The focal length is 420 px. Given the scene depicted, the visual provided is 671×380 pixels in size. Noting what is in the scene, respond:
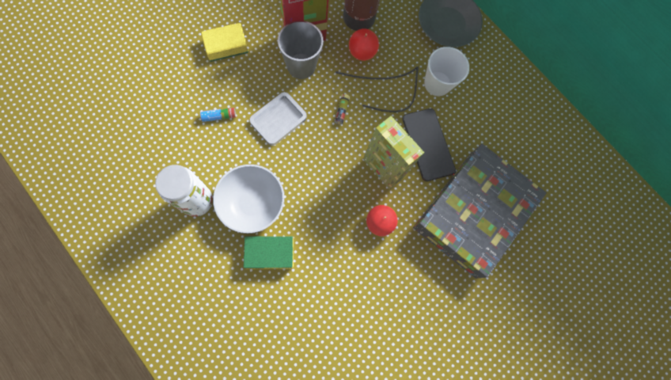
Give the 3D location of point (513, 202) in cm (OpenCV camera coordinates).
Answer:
(35.2, 2.4, 84.3)

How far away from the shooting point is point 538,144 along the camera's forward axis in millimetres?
941

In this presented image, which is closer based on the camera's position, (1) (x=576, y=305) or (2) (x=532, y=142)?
(1) (x=576, y=305)

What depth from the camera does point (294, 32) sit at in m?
0.89

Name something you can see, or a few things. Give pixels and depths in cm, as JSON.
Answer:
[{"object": "cup", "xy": [301, 47], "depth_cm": 93.2}, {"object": "tray", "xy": [278, 119], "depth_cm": 91.4}, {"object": "box", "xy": [392, 153], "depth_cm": 75.0}, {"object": "bowl", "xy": [248, 199], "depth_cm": 86.8}]

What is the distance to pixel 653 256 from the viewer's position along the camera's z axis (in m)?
0.90

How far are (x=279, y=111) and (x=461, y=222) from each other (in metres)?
0.44

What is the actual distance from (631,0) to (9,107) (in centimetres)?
125.8

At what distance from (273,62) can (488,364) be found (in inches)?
30.29

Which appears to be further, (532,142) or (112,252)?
(532,142)

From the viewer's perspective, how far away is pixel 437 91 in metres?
0.93

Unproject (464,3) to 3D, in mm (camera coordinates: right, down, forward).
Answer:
(302, -438, 998)

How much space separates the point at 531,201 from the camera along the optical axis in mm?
845

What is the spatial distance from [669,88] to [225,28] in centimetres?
92.2

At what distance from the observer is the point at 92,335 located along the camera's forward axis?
1.47m

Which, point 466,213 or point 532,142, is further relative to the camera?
point 532,142

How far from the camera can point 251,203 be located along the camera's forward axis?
0.87 meters

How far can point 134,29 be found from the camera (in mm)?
945
